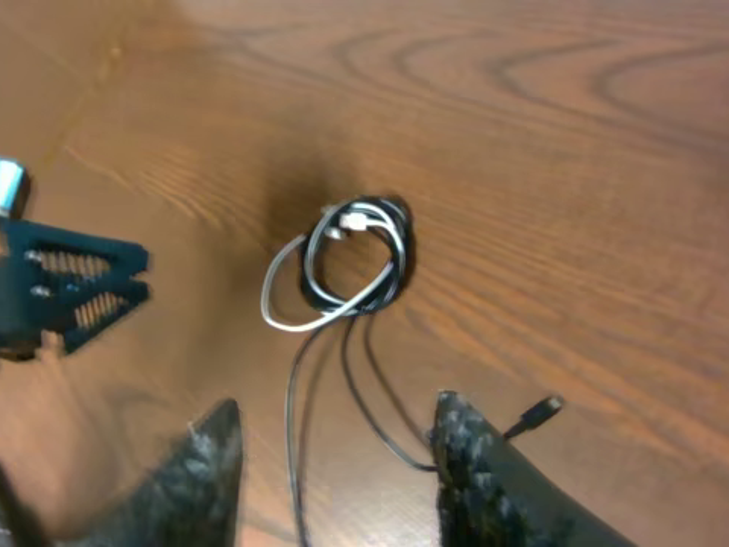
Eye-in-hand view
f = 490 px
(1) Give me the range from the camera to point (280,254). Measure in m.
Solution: That's 0.490 meters.
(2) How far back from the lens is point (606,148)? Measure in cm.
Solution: It's about 39.0 centimeters away.
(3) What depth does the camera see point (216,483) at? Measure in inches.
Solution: The depth is 3.2 inches.
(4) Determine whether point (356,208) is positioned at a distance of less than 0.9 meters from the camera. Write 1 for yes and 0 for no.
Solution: 1
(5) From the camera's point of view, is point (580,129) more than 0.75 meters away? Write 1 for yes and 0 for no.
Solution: 0
